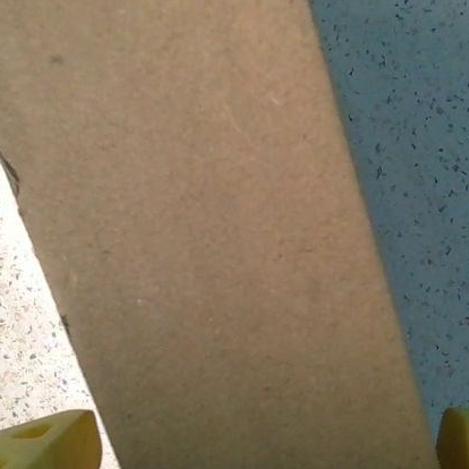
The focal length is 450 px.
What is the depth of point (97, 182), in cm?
7.0
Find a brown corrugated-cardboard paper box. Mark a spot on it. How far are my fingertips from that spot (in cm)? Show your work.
Where the fingertips would meet: pixel (267, 430), depth ≈ 9.3 cm
Brown corrugated-cardboard paper box: pixel (164, 125), depth ≈ 6.9 cm
Ahead = object depth - fingertip depth = 6.9 - 9.3 = -2.4 cm
Right of the fingertips ≈ -1.6 cm
Down from the fingertips ≈ -5.7 cm
Distance = √(ahead² + right² + down²) = √((-2.4)² + (-1.6)² + (-5.7)²) = 6.4 cm
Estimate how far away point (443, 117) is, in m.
0.217
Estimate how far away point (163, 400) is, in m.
0.075
